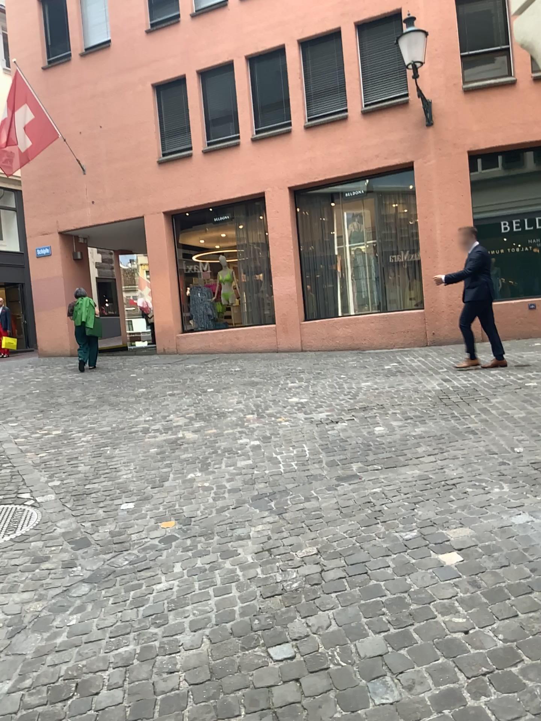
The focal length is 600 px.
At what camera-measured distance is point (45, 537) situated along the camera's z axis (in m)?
3.51

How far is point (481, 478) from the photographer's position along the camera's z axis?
11.6ft

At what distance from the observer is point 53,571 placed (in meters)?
3.08

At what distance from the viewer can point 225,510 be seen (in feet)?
12.0

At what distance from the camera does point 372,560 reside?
8.79 ft

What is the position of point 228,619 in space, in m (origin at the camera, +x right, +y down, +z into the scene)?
(-0.16, 1.07, 2.40)

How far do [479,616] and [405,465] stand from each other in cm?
191

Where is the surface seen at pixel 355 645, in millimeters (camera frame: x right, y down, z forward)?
(303, 1034, 2123)

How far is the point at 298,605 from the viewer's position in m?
2.41

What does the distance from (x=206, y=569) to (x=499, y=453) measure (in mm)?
2202

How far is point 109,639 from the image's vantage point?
7.91 feet

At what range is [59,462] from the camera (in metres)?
4.99

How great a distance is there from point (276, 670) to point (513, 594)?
3.07 feet

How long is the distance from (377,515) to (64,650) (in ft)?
5.38

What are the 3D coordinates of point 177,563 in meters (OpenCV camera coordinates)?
(-0.46, 1.05, 2.98)

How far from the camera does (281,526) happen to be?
3.25 metres
